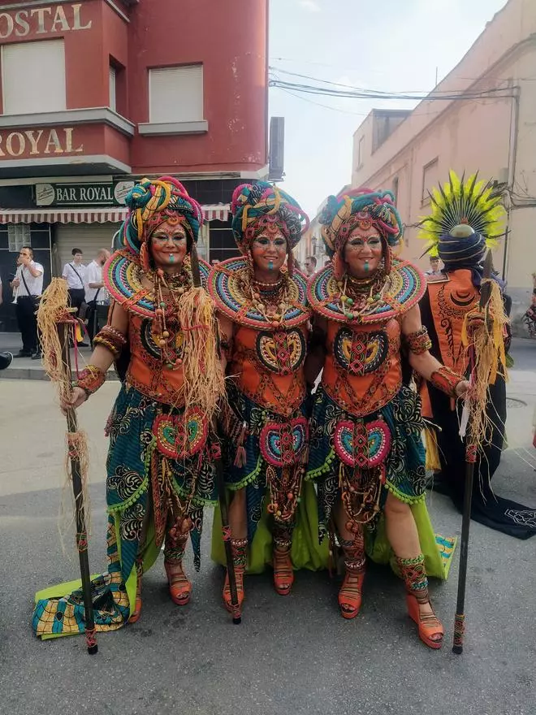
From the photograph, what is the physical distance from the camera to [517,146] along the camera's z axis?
1187 centimetres

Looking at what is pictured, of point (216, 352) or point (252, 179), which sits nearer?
point (216, 352)

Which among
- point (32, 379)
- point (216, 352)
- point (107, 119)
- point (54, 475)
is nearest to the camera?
point (216, 352)

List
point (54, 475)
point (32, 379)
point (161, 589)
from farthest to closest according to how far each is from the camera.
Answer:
point (32, 379) → point (54, 475) → point (161, 589)

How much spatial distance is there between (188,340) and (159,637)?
133cm

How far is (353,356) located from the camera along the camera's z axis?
236cm

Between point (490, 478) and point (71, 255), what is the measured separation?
33.6 feet

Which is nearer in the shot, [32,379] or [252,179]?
[32,379]

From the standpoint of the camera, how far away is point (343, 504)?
98.4 inches

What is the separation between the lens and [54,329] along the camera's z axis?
2.01 meters

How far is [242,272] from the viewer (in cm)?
251

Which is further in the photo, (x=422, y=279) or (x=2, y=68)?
(x=2, y=68)

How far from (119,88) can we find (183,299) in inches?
407

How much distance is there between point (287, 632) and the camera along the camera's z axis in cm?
235

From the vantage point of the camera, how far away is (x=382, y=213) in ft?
7.51

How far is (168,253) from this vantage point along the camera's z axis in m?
2.24

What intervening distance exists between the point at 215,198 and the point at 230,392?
29.6ft

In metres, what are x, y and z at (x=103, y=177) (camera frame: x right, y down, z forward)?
(-3.44, -3.76, 10.91)

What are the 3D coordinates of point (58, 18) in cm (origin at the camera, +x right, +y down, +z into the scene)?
(-397, -641, 986)

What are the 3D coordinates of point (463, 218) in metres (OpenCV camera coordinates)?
(1.34, -0.96, 3.58)

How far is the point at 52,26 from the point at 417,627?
11.7 metres

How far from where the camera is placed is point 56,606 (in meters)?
2.40

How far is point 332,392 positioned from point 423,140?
17308 millimetres
